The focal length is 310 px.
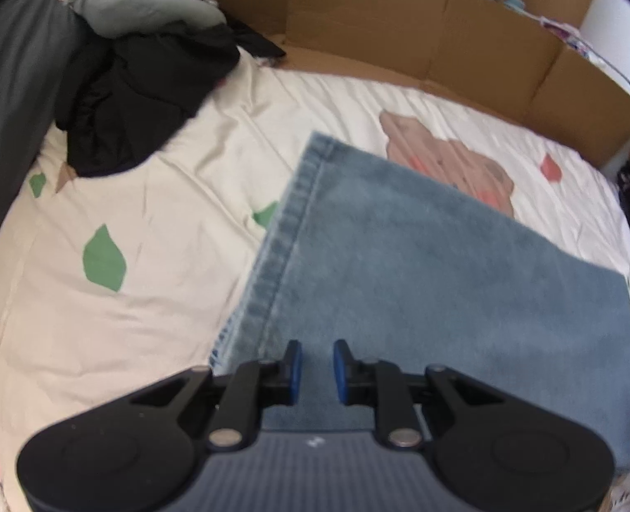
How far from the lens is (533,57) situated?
0.348m

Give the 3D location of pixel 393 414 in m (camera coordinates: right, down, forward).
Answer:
(0.019, 0.039, 0.066)

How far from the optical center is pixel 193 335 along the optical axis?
0.750 feet

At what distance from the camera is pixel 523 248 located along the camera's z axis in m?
0.255

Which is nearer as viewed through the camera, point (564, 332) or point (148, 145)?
point (564, 332)

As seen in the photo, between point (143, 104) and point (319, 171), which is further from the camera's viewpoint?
point (143, 104)

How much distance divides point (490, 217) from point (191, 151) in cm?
32.2

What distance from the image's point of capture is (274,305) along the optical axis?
0.174 m

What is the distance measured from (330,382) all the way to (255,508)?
0.132 metres

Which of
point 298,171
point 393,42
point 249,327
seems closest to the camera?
point 249,327

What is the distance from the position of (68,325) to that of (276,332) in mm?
221

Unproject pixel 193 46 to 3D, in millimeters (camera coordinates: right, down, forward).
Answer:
(-157, -278, 308)

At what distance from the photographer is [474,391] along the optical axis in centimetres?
7.5

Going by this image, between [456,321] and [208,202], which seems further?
[208,202]

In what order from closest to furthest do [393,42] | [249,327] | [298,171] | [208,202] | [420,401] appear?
[420,401] → [249,327] → [298,171] → [208,202] → [393,42]

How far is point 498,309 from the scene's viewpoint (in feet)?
0.767

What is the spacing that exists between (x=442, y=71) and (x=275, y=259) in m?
0.529

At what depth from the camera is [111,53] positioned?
0.293 meters

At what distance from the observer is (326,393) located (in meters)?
0.160

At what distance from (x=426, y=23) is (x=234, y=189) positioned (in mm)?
462

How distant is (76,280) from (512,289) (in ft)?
1.397

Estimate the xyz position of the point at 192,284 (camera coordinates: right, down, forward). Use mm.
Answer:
(-105, 24, 247)

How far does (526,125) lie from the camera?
0.467m
